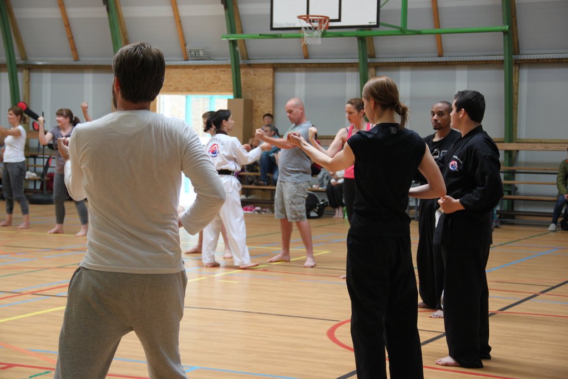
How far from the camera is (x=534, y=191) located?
44.5ft

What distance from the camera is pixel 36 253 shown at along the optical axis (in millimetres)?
8133

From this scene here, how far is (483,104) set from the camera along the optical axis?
161 inches

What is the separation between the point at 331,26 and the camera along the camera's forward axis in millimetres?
12719

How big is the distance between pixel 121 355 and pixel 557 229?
10.5m

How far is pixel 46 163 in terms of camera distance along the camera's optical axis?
15.6 metres

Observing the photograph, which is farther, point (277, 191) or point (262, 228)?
point (262, 228)

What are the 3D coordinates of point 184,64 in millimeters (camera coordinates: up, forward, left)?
(2889, 16047, 2305)

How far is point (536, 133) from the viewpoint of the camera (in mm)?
13703

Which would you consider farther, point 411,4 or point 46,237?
point 411,4

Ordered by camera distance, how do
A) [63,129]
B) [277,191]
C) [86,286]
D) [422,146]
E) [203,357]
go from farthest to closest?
1. [63,129]
2. [277,191]
3. [203,357]
4. [422,146]
5. [86,286]

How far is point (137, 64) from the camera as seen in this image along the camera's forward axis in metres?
2.12

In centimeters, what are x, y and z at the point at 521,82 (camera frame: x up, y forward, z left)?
(212, 1372, -470)

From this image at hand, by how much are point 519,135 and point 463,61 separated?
184 centimetres

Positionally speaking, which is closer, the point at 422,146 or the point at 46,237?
the point at 422,146

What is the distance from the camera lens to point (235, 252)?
7332 mm

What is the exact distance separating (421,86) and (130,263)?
42.4 feet

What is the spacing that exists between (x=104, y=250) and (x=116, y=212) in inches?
4.9

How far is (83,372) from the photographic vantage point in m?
2.15

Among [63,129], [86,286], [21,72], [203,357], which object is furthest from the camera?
[21,72]

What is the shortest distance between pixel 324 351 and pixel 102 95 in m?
14.0

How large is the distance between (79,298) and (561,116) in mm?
12935

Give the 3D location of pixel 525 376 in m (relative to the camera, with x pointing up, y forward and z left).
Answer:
(-1.00, 3.71, -1.29)
